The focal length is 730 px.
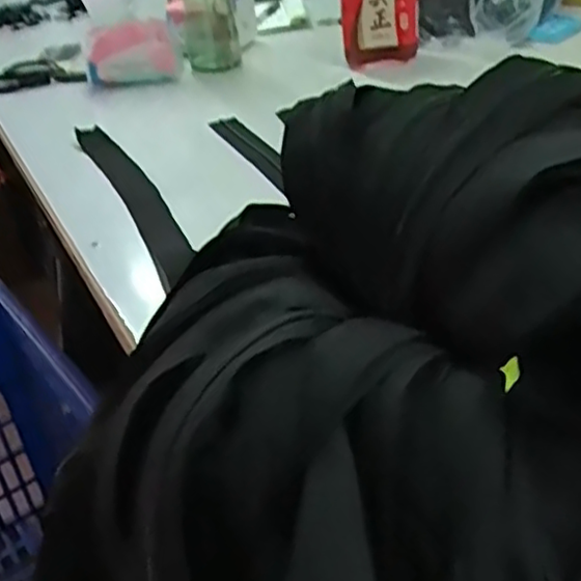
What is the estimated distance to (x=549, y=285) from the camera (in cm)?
24.2

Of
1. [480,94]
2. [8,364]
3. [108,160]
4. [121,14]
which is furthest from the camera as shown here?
[8,364]

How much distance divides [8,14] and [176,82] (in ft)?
2.36

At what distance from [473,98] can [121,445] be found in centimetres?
19.8

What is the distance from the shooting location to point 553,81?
1.002 ft

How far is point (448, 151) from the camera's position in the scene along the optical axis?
288 mm

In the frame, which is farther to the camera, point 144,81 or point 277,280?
point 144,81

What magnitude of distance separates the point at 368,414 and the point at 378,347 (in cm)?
2.7

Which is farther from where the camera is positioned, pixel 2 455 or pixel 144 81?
pixel 2 455

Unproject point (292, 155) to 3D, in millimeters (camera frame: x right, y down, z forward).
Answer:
(1, -61, 326)

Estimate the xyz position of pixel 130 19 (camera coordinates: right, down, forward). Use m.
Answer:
(-0.206, -0.349, 0.921)

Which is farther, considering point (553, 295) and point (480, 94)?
point (480, 94)

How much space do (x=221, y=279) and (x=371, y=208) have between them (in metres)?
0.07

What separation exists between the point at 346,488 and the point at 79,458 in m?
0.14

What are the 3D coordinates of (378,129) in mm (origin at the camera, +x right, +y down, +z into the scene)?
(39, -71, 318)

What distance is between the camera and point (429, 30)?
981 millimetres

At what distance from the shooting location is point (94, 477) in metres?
0.30

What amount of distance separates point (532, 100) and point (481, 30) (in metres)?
0.69

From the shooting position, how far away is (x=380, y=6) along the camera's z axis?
2.902 ft

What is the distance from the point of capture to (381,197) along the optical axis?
0.988 feet

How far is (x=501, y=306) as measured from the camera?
247 millimetres

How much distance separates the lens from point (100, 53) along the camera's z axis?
3.062 ft

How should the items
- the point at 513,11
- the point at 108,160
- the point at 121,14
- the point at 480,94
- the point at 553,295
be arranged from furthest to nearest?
the point at 121,14
the point at 513,11
the point at 108,160
the point at 480,94
the point at 553,295
